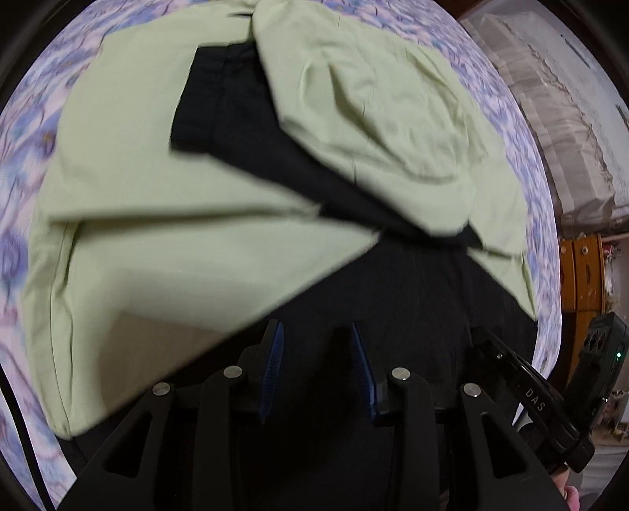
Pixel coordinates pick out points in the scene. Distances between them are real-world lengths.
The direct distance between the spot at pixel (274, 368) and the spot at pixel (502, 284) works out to 251 mm.
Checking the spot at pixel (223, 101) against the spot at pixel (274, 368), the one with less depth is the spot at pixel (274, 368).
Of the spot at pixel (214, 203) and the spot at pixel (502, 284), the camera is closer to the spot at pixel (214, 203).
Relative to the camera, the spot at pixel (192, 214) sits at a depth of 105 mm.
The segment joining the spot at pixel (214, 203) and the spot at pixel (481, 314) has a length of 228 mm.
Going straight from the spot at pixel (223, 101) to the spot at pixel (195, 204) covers 70 mm.
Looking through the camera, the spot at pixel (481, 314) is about 180 mm away.
